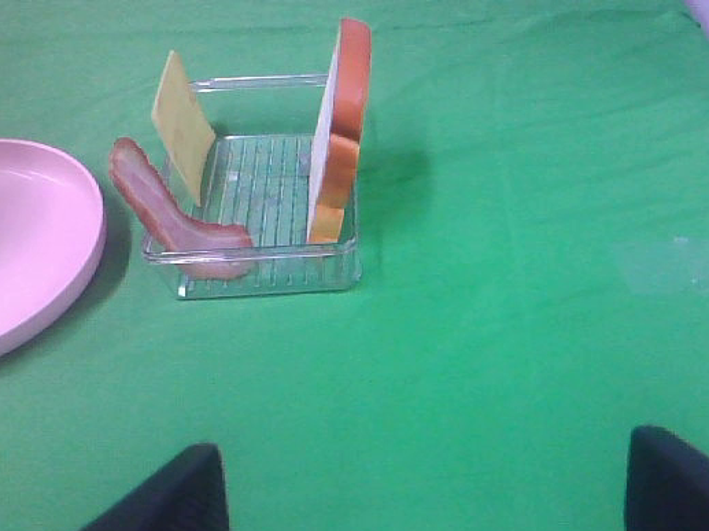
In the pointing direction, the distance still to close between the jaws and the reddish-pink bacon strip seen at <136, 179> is 12.7 in.
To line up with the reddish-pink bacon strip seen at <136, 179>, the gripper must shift left.
